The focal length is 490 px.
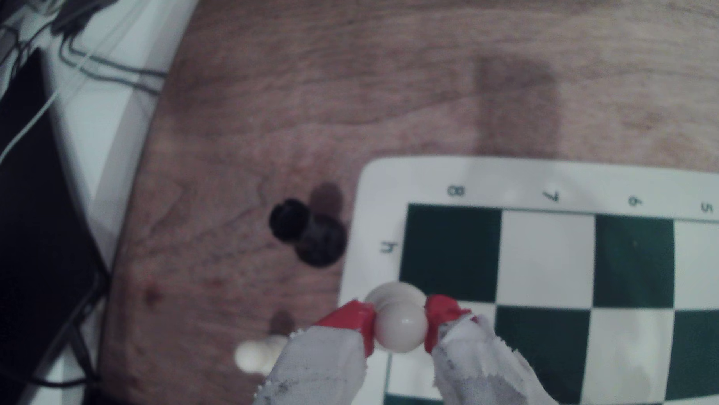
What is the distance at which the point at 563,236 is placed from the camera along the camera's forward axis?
6.70 inches

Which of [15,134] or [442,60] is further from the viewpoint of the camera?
[15,134]

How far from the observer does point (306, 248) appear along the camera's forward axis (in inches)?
7.03

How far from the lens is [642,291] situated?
6.03 inches

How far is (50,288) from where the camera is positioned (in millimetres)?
224

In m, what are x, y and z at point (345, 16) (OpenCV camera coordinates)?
(-0.008, -0.098, 0.236)

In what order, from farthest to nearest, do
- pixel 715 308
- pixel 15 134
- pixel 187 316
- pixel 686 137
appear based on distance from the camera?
1. pixel 15 134
2. pixel 187 316
3. pixel 686 137
4. pixel 715 308

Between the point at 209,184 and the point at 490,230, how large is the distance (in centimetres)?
13.1

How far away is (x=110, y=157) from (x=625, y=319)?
29.0cm

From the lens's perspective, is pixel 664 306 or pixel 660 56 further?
pixel 660 56

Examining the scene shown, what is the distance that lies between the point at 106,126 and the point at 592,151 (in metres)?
0.283

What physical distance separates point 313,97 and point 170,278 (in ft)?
0.361

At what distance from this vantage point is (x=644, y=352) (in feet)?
0.476

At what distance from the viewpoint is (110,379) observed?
0.204 m

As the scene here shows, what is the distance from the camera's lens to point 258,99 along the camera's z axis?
232 millimetres

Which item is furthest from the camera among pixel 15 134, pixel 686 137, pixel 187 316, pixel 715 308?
pixel 15 134

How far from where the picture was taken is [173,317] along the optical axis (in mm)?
205

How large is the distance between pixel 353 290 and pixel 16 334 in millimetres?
242

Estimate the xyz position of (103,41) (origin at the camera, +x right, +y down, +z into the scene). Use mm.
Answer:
(-207, -130, 308)

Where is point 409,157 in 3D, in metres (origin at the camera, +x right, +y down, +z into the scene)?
(0.021, -0.019, 0.198)

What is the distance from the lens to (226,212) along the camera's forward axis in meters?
0.214

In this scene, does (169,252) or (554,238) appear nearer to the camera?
(554,238)
